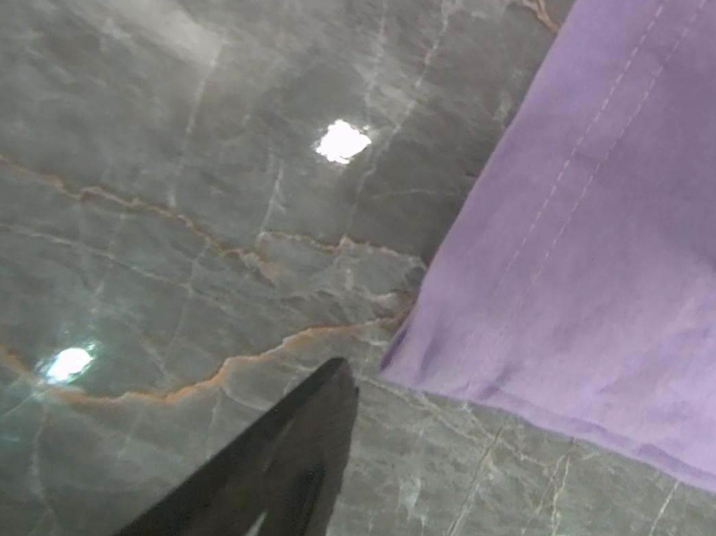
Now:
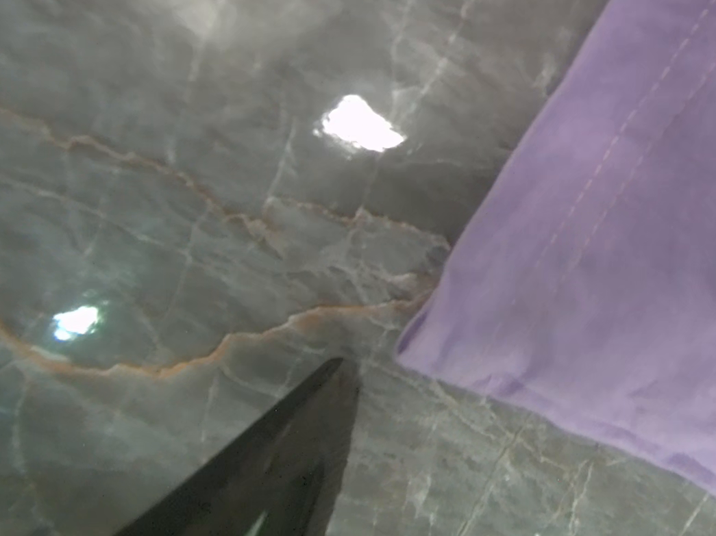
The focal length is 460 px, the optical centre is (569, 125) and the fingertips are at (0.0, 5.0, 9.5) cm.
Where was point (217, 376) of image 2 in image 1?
[219, 397]
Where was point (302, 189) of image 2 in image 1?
[291, 223]
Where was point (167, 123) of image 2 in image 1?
[168, 172]
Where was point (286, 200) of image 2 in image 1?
[277, 233]
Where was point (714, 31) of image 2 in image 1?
[645, 66]
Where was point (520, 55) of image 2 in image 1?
[479, 94]
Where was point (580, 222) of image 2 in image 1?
[540, 237]
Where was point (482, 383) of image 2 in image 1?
[461, 389]
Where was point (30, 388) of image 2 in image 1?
[47, 419]
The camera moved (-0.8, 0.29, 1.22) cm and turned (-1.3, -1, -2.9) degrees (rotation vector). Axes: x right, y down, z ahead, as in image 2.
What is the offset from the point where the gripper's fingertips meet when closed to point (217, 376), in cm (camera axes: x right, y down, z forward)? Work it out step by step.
Same point in image 1: (219, 397)
Lens distortion: small, but non-square pixels can throw off triangulation
Estimated depth: about 9.5 cm
Right of the camera: about -7.3 cm
Down from the camera: about 4.9 cm
Offset = (right, down, depth) - fingertips = (-7.3, 4.9, 9.5) - (0.0, 5.0, 9.5) = (-7.3, -0.1, 0.0) cm
Between the fingers? no
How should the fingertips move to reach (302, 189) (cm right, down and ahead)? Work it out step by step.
Same point in image 1: (291, 223)
Lens distortion: small
Corrected for the turn = (291, 223) rotated by (1.3, 1, 2.9) degrees = (299, 197)
Shift in y = 197 - 189 = 8 px, too small to triangulate
Estimated depth: about 8.7 cm
Right of the camera = (x - centre x) * depth / focal length = (302 - 569) * 8.7 / 460 = -5.0 cm
Down from the camera = (y - centre y) * depth / focal length = (189 - 125) * 8.7 / 460 = 1.2 cm
Offset = (right, down, depth) - fingertips = (-5.0, 1.2, 8.7) - (0.0, 5.0, 9.5) = (-5.0, -3.8, -0.8) cm
Between the fingers? no
